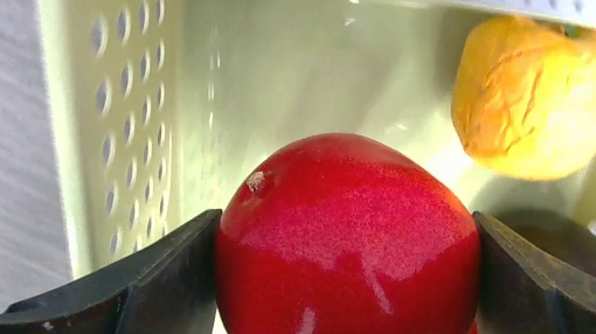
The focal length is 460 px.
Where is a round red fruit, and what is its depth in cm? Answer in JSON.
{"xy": [347, 250], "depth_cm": 10.2}
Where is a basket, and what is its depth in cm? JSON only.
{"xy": [213, 36], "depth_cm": 17.3}
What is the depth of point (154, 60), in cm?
14.7
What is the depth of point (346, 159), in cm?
11.3
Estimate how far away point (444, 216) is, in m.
0.113
